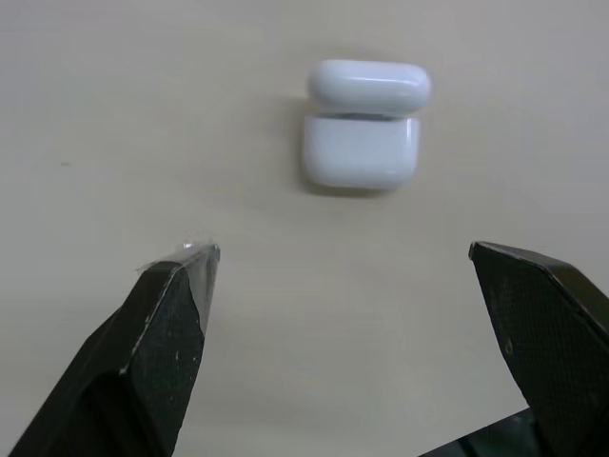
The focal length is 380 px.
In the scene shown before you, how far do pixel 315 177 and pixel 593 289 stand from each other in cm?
10.4

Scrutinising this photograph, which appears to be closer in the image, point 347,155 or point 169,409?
point 169,409

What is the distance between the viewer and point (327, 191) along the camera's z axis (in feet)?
0.52

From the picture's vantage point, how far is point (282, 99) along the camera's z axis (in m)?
0.15

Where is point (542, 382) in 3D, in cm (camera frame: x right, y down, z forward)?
(4.6, 2.9, 7.2)

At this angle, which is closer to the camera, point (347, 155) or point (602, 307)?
point (602, 307)

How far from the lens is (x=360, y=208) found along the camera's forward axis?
0.16 meters

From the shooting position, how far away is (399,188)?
157 mm

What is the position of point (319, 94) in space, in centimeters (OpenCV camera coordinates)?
(0.6, -5.1, 13.7)

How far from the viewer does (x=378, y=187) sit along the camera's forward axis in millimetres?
154

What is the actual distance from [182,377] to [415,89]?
12.0 cm

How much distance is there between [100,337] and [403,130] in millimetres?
126

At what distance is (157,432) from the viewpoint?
63mm

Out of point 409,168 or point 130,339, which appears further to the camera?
point 409,168

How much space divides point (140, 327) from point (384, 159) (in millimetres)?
115

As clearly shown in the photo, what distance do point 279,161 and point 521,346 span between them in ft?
0.36

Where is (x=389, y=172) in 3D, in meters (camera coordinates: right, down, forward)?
(0.035, -0.025, 0.153)

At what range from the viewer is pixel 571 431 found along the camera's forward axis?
6.4 cm

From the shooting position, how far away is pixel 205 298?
0.09m

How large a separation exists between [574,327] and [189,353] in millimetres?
72

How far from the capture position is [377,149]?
0.15 m
